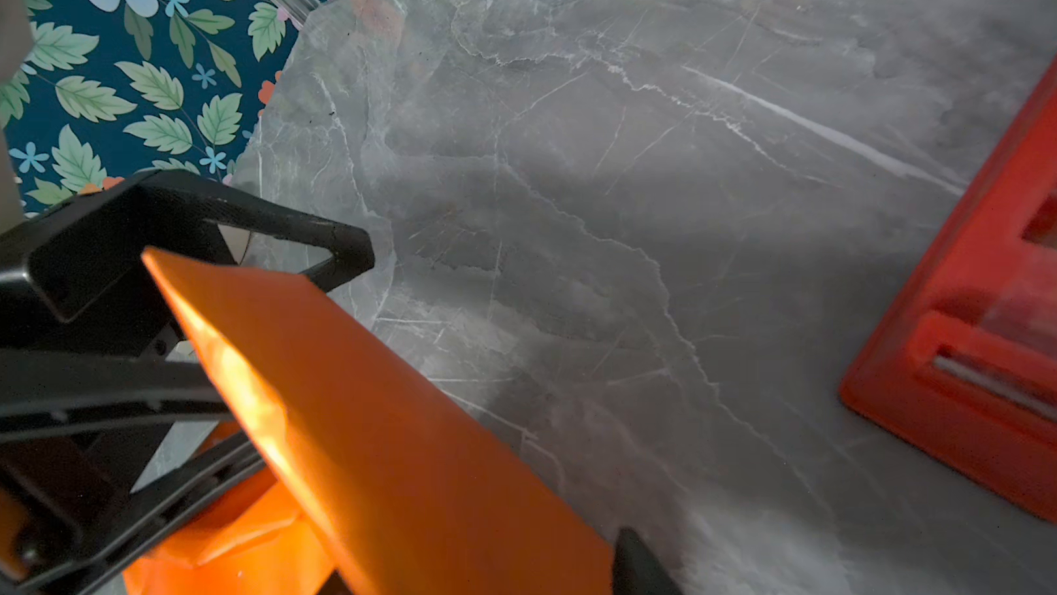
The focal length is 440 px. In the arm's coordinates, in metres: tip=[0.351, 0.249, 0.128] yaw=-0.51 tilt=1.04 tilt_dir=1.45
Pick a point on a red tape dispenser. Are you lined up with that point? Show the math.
Red tape dispenser: at (970, 374)
Spot straight below the gripper: (490, 553)
Offset right in the picture ≈ 0.100 m
Offset up in the picture ≈ 0.035 m
Picture right, in the arm's axes = (cos(yaw), sin(yaw)) = (cos(-0.51), sin(-0.51)) = (0.873, -0.488)
Picture up, in the arm's axes = (-sin(yaw), cos(yaw)) = (0.488, 0.873)
Move = offset right × picture right + offset up × picture up = 0.100 × (0.873, -0.488) + 0.035 × (0.488, 0.873) = (0.104, -0.018) m
Target = tip + move = (0.351, 0.249) + (0.104, -0.018) = (0.455, 0.231) m
Distance to move = √(0.104² + (-0.018)²) = 0.106 m
Lined up (within 0.02 m)? 0.106 ≥ 0.02, so no
